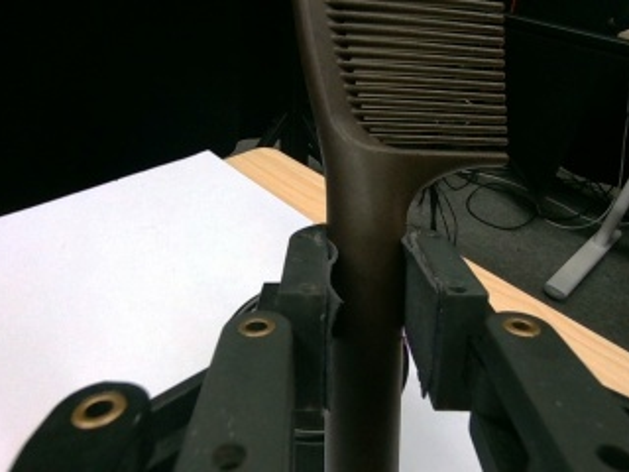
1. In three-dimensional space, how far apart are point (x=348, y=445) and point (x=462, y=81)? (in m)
0.089 metres.
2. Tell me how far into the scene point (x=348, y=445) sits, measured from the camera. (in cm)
10.0 centimetres.
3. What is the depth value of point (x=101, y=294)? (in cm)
35.7 centimetres.
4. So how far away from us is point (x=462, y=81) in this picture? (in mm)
98 millimetres.
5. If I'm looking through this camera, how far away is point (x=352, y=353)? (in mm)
97 millimetres.
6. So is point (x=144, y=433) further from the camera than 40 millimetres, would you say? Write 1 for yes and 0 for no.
1
